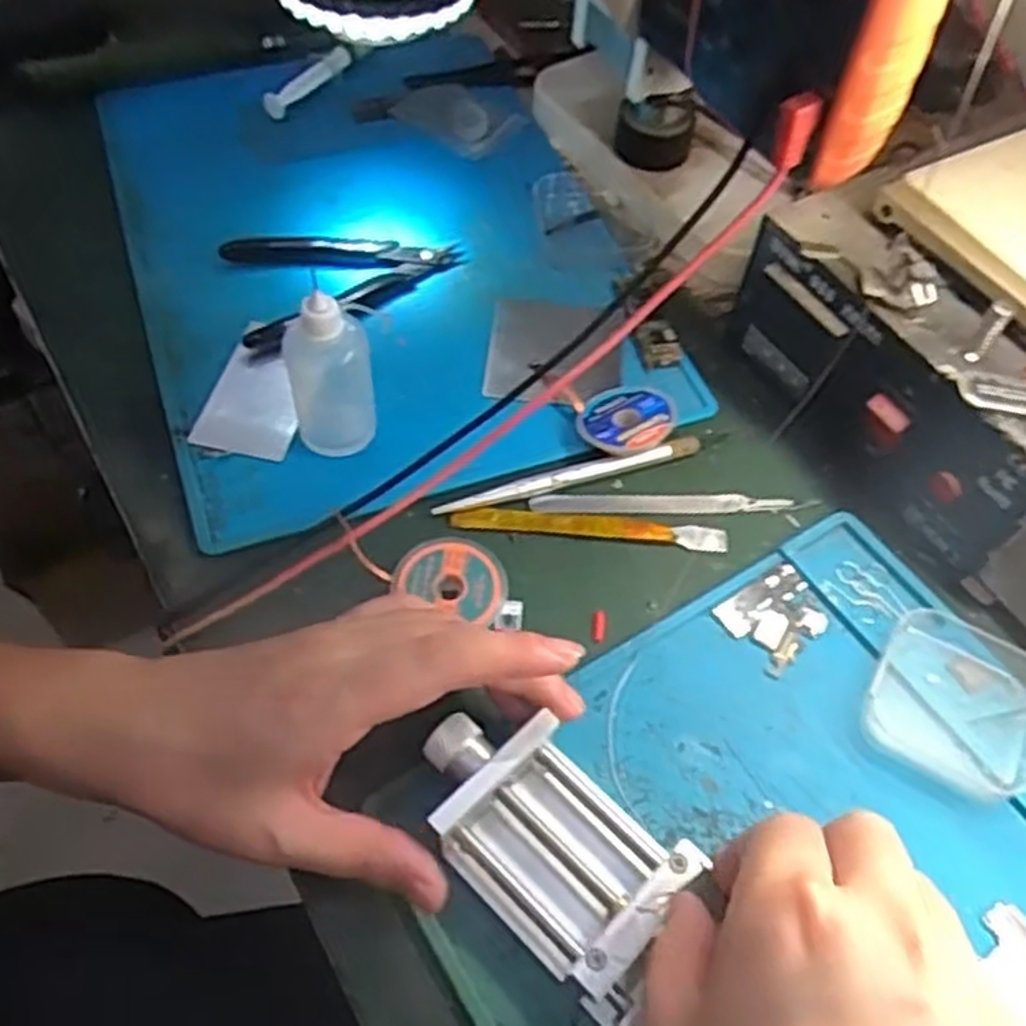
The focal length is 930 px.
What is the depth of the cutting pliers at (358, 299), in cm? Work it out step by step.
Opposite edges: (219, 248), (462, 256)
Real size across the view ≈ 12.7 cm
Apparent size = √((462 - 219)² + (256 - 248)²) = 243 px
Distance from the camera = focal length × real size / apparent size = 930 × 12.7 / 243 = 48.6 cm
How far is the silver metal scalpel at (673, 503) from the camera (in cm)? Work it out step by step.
Opposite edges: (526, 503), (818, 503)
Real size across the view ≈ 13.3 cm
Apparent size = 818 - 526 = 292 px
Distance from the camera = focal length × real size / apparent size = 930 × 13.3 / 292 = 42.4 cm
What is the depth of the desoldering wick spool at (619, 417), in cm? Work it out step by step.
Opposite edges: (575, 421), (675, 421)
Real size across the view ≈ 4.7 cm
Apparent size = 675 - 575 = 100 px
Distance from the camera = focal length × real size / apparent size = 930 × 4.7 / 100 = 43.7 cm
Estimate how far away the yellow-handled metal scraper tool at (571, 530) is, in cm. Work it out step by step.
Opposite edges: (450, 514), (728, 540)
Real size across the view ≈ 12.5 cm
Apparent size = √((728 - 450)² + (540 - 514)²) = 279 px
Distance from the camera = focal length × real size / apparent size = 930 × 12.5 / 279 = 41.7 cm
